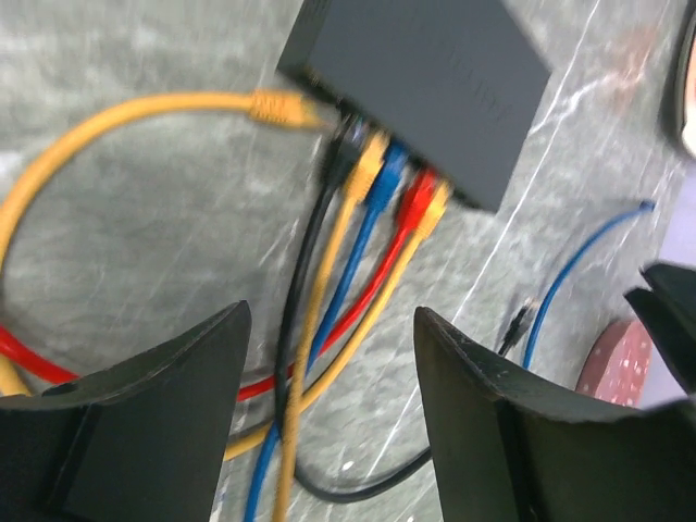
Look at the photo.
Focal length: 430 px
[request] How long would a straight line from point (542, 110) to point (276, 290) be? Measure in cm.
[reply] 24.9
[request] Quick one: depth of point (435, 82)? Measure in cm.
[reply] 20.5
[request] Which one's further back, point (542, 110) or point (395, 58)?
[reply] point (542, 110)
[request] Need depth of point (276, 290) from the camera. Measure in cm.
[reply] 20.6
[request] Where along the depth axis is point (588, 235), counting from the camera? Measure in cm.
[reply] 42.2
